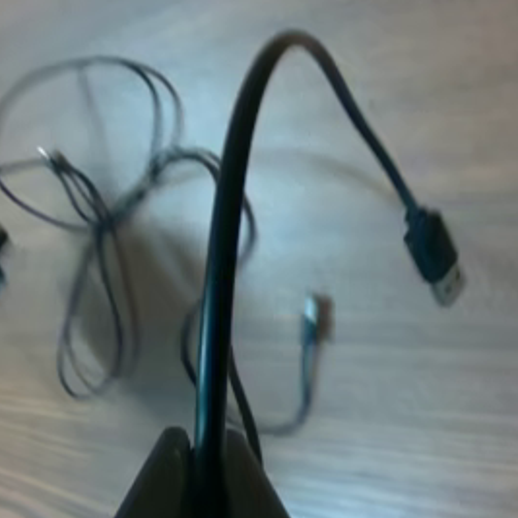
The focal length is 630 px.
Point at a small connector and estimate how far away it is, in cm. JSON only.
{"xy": [429, 241], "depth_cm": 33.8}
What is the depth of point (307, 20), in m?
0.374
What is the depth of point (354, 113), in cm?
35.9
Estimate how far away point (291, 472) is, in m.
0.399
